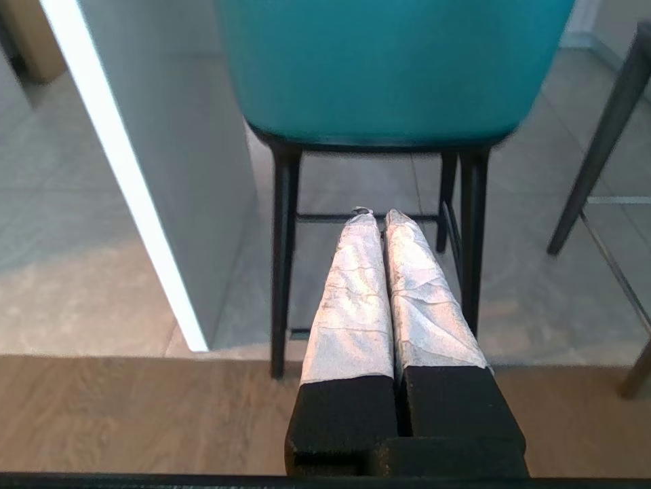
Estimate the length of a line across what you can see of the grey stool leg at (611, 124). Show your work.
True span ≈ 51.2 cm
Opposite edges: (553, 254), (644, 53)
Apparent span = √((644 - 553)² + (254 - 53)²) = 221 px
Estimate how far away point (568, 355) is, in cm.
95.2
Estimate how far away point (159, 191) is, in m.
0.706
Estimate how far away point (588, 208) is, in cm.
132.1
